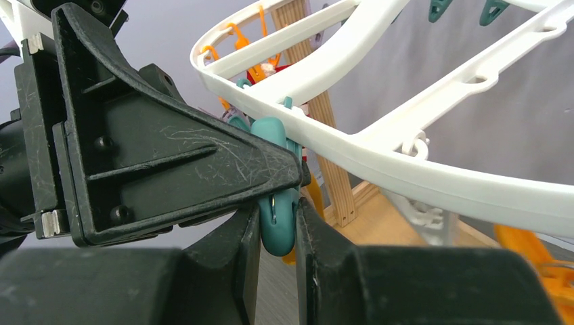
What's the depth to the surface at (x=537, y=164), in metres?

I'd say 0.453 metres.

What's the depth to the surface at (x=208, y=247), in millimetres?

It's 81 millimetres away.

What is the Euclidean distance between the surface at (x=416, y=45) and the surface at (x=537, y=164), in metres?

It's about 0.267 metres.

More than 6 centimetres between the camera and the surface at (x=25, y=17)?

yes

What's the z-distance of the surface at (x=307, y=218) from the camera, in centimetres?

The surface at (x=307, y=218) sits about 11.0 centimetres away.

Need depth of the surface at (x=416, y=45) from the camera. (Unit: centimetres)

It's roughly 49.1 centimetres from the lens.

